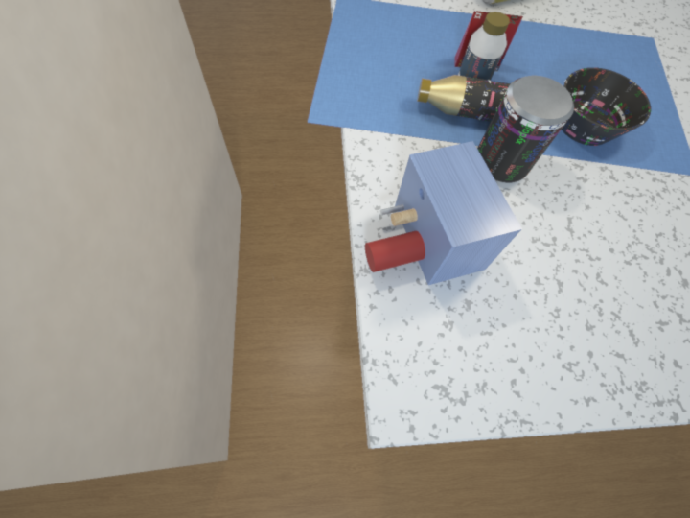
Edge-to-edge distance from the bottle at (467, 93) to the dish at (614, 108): 47 mm
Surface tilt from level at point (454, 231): 0°
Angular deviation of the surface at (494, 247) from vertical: 0°
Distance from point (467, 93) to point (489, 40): 73 mm
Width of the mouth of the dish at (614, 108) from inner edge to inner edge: 109 mm
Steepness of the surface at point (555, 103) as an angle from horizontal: 0°
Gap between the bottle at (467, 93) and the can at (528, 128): 19 mm
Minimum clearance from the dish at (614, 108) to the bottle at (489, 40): 91 mm
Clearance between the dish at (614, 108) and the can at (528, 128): 61 mm
